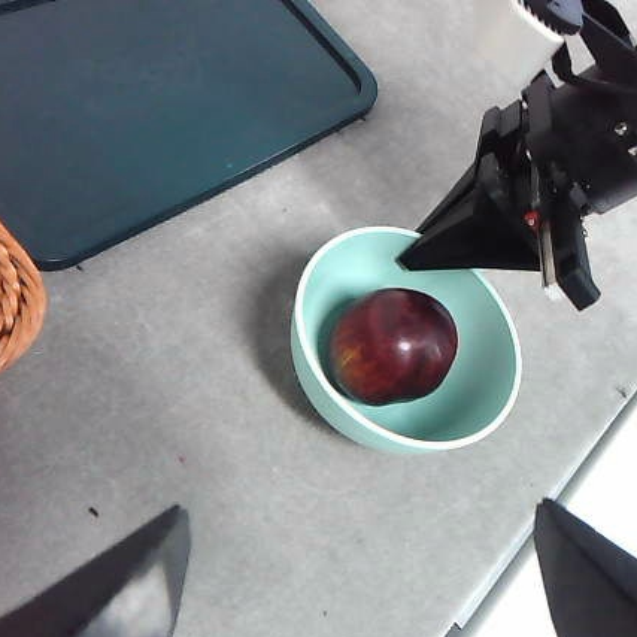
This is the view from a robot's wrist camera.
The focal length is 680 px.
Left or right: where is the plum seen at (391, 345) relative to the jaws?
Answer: Going by the photo, right.
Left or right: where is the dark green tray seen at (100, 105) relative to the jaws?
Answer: Going by the photo, left.
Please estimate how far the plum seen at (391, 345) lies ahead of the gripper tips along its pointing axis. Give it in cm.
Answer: 19.7 cm in the pointing direction.
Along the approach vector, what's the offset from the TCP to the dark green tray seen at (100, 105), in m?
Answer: Approximately 0.297 m.
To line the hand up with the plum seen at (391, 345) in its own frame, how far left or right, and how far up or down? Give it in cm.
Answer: Go 1.2 cm to the right and 3.5 cm down.
